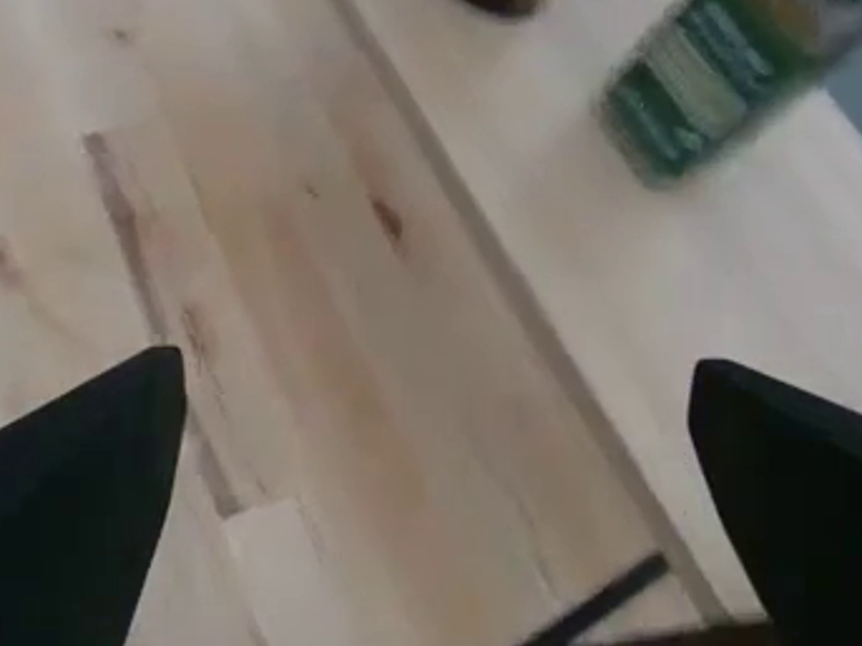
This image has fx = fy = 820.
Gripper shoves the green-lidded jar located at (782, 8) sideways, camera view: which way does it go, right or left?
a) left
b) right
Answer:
b
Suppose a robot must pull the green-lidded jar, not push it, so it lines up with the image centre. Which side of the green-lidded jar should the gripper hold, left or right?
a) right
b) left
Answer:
b
